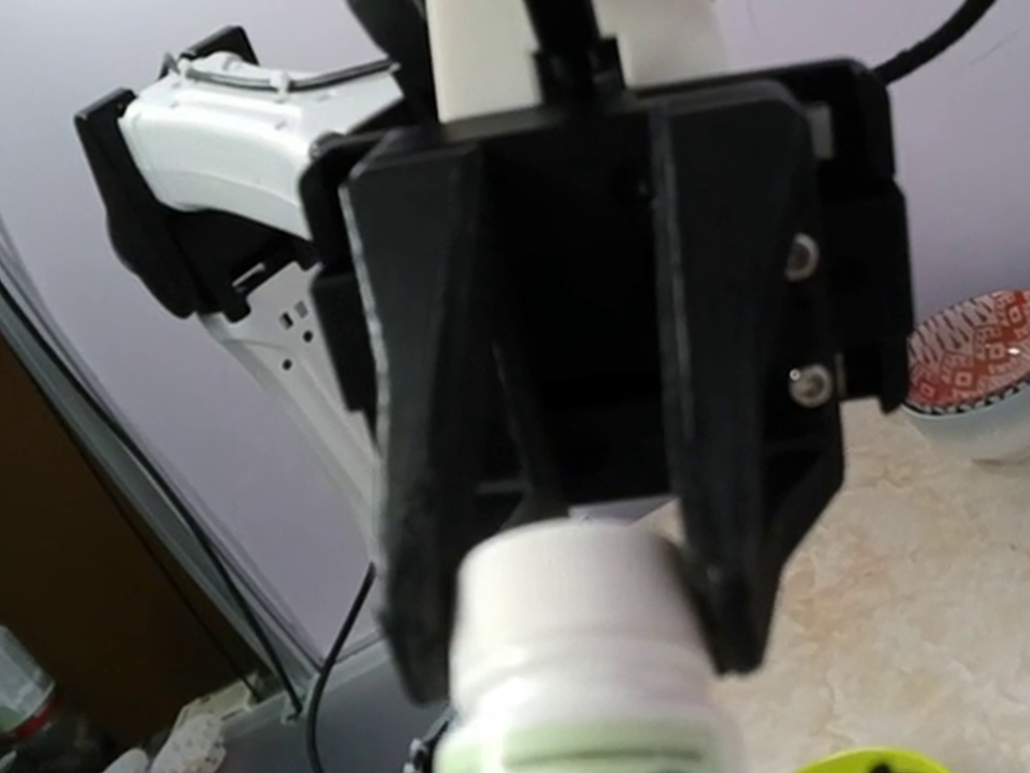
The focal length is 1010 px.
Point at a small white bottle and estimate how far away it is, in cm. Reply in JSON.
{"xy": [581, 664], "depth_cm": 8.2}
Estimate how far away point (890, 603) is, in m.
0.563
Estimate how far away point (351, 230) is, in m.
0.134
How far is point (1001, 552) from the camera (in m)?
0.548
